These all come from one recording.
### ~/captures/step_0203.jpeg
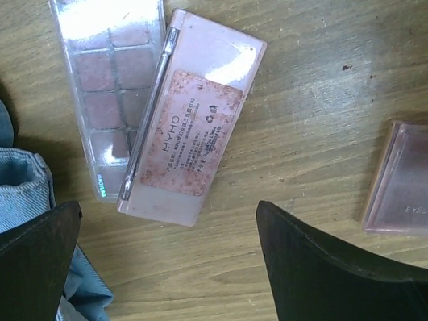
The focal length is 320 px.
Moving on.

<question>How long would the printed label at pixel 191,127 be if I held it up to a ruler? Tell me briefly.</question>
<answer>59 millimeters, roughly.</answer>
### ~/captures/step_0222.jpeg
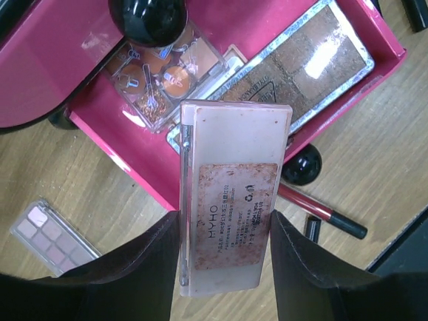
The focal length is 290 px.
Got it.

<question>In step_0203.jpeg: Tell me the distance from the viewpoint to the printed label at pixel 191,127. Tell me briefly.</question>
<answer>Roughly 155 millimeters.</answer>
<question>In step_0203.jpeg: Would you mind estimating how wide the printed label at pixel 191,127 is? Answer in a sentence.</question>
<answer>It measures about 37 millimeters.</answer>
